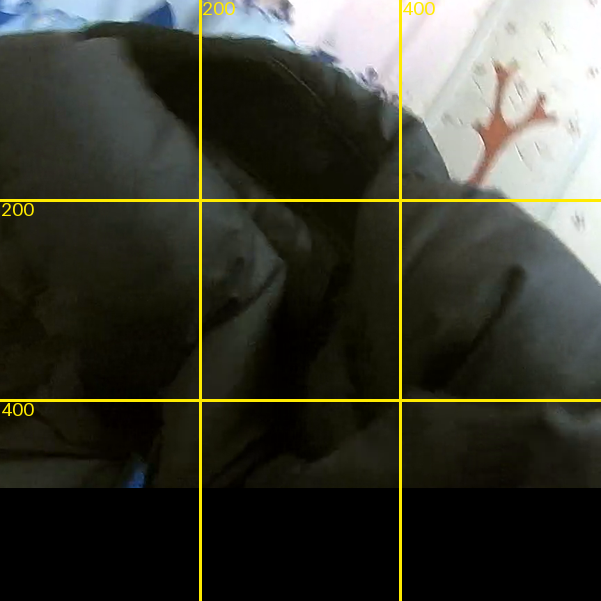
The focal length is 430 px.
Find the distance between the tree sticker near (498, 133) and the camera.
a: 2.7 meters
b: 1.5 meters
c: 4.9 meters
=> b
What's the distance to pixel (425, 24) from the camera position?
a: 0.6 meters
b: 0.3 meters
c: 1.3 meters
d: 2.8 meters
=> c
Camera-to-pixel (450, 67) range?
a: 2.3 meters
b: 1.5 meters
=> b
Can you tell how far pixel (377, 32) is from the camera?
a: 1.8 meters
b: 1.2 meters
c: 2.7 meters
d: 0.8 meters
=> b
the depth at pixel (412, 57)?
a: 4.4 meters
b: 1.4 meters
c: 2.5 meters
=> b
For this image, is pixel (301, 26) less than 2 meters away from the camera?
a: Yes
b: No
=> a
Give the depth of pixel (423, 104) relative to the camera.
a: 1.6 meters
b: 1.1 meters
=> a
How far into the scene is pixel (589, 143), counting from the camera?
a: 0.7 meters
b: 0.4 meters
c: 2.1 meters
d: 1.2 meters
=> d
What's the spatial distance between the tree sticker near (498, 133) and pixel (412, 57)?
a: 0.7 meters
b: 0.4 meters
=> b
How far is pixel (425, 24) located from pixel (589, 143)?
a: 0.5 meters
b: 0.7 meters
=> b
